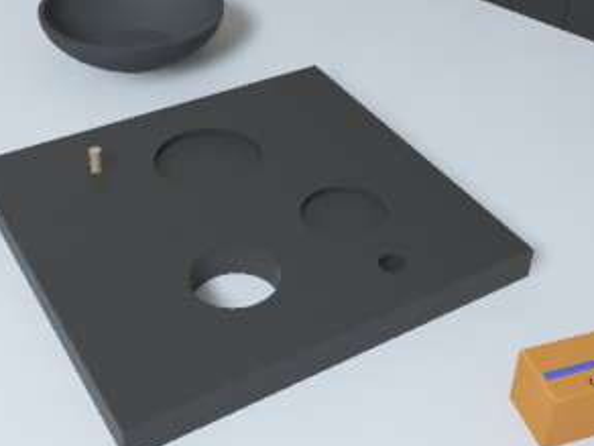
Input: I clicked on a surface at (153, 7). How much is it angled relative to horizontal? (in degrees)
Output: 40
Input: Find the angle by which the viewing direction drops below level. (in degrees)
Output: 40
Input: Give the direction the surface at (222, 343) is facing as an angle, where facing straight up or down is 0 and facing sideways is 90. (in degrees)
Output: 0
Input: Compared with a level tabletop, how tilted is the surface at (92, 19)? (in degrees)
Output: 38
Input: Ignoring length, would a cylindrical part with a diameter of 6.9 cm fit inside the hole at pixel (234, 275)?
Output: no
